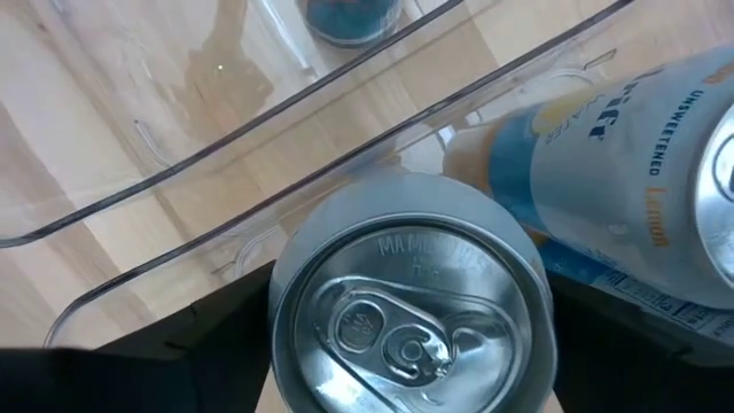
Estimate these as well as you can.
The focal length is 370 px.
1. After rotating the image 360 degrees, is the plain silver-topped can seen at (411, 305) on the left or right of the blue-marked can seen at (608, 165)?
left
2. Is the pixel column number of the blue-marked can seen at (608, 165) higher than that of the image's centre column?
yes
